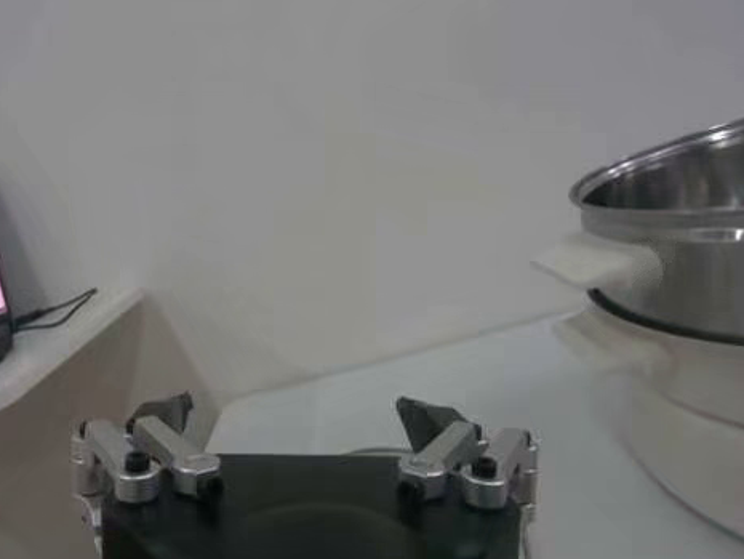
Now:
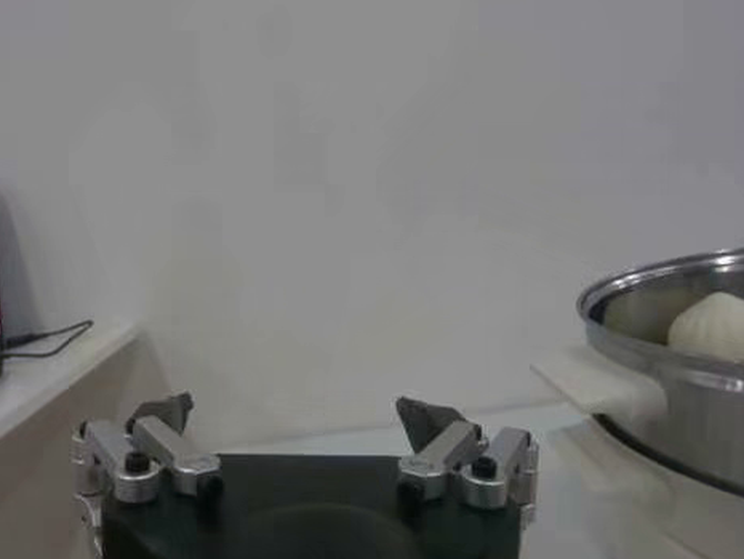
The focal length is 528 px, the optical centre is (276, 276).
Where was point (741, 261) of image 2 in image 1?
[738, 134]
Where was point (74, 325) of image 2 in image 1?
[79, 296]
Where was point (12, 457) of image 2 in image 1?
[38, 432]
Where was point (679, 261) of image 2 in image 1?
[673, 143]
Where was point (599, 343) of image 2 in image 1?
[594, 226]
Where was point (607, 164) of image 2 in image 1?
[594, 63]
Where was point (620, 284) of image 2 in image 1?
[614, 172]
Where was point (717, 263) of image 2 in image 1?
[713, 139]
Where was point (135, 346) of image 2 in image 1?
[141, 307]
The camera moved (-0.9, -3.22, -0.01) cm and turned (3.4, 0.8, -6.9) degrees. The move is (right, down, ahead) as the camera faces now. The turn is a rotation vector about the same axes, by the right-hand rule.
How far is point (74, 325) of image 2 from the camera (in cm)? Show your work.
In image 1: (79, 296)
Lens distortion: small
Without the rotation = (79, 296) rotated by (-3.4, -0.8, 6.9) degrees = (67, 303)
Shift in y = 303 - 325 = -22 px
Pixels from centre = 303 - 276 = 27 px
Depth = (focal length * move down - pixels from centre * move ahead) / shift = (528 * (-3.22) - 27 * (-0.01)) / (-22) = (-1700.16 - (-0.27)) / (-22) = -1699.89 / (-22) = 77.3 cm
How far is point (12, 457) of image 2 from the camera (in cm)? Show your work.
In image 1: (38, 432)
Lens distortion: small
Without the rotation = (38, 432) rotated by (-3.4, -0.8, 6.9) degrees = (5, 437)
Shift in y = 437 - 457 = -20 px
Pixels from centre = 437 - 276 = 161 px
Depth = (focal length * move down - pixels from centre * move ahead) / shift = (528 * (-3.22) - 161 * (-0.01)) / (-20) = (-1700.16 - (-1.61)) / (-20) = -1698.55 / (-20) = 84.9 cm
